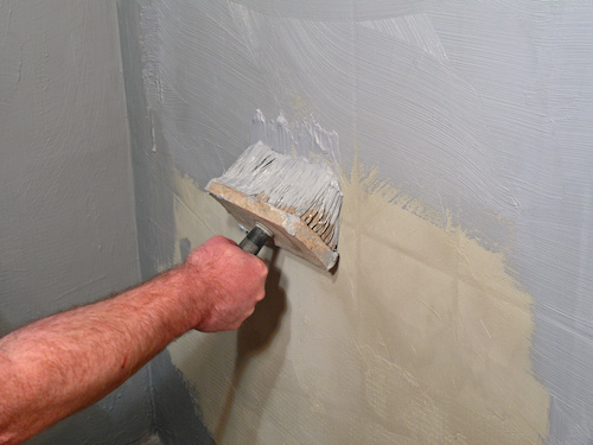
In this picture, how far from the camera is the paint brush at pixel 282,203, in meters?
0.997 m from the camera.
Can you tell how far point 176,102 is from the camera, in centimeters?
Depth: 124.3 cm.
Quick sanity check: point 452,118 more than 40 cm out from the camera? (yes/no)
yes
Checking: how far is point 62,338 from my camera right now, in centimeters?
Depth: 94.6 cm.
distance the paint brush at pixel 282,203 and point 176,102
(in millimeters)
Just about 324 mm.
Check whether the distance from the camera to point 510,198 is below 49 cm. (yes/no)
no
